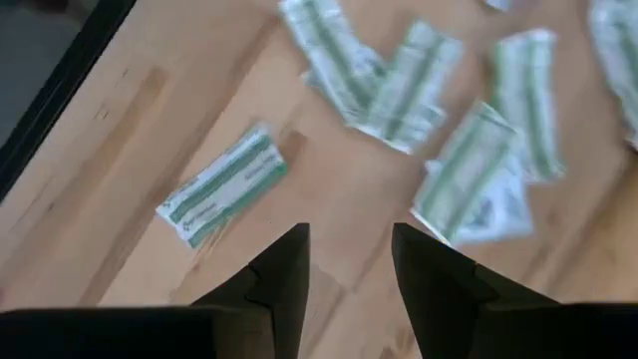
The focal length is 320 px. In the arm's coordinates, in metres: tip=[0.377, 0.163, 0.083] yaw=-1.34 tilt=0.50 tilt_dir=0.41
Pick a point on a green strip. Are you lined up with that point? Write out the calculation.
Green strip: pixel (219, 180)
Where the gripper would land: (356, 229)
Error right in the picture ≈ -0.086 m
Error up in the picture ≈ 0.029 m
Picture right, in the arm's axes = (cos(yaw), sin(yaw)) = (cos(-1.34), sin(-1.34)) = (0.229, -0.973)
Picture up, in the arm's axes = (-sin(yaw), cos(yaw)) = (0.973, 0.229)
Move = error right × picture right + error up × picture up = -0.086 × (0.229, -0.973) + 0.029 × (0.973, 0.229) = (0.009, 0.090) m
New position = tip + move = (0.377, 0.163) + (0.009, 0.090) = (0.386, 0.253) m
Distance to move = √(0.009² + 0.090²) = 0.090 m
Lined up (within 0.02 m)? 0.090 ≥ 0.02, so no
